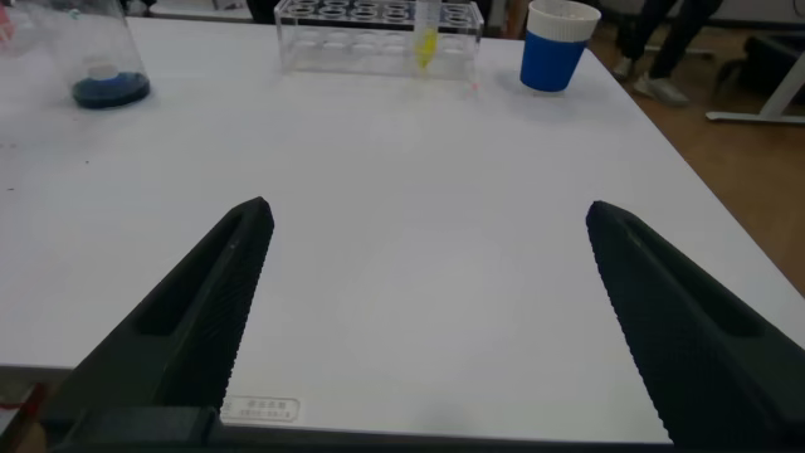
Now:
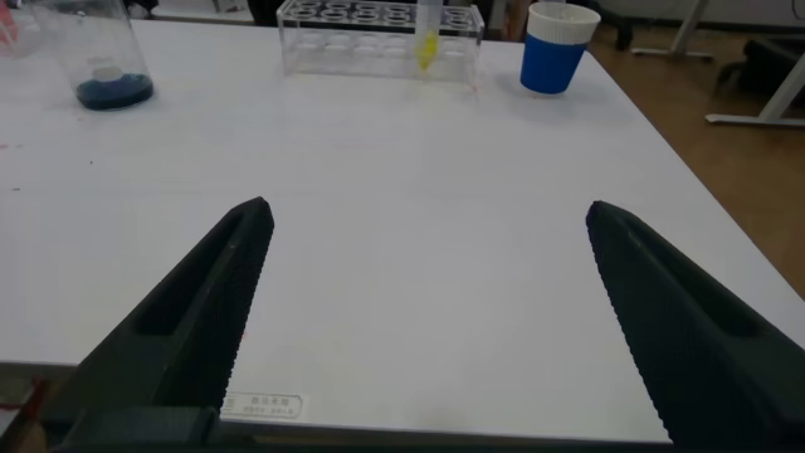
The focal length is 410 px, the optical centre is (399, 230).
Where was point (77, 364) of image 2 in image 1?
[74, 366]
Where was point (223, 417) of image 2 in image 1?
[222, 418]
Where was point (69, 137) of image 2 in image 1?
[65, 137]
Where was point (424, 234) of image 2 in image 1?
[423, 234]
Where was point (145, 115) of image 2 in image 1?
[142, 113]
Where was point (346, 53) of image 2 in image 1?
[344, 51]
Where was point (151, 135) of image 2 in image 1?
[148, 134]
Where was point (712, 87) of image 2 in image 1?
[712, 84]
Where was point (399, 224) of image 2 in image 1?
[398, 224]
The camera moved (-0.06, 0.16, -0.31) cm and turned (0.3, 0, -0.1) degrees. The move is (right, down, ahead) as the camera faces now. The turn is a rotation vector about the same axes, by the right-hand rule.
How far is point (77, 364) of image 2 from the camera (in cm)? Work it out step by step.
In image 1: (74, 366)
Lens distortion: small
With the camera's turn undone = (74, 366) rotated by (-0.3, 0, 0.1) degrees = (73, 368)
Shift in x = 73 − 77 = -4 px, too small to triangulate
Depth by eye ≈ 22.1 cm
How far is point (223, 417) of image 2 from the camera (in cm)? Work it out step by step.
In image 1: (222, 418)
Lens distortion: small
With the camera's turn undone = (222, 418) rotated by (-0.3, 0, 0.1) degrees = (221, 420)
Shift in y = 420 − 417 = 3 px, too small to triangulate
Depth by eye ≈ 20.4 cm
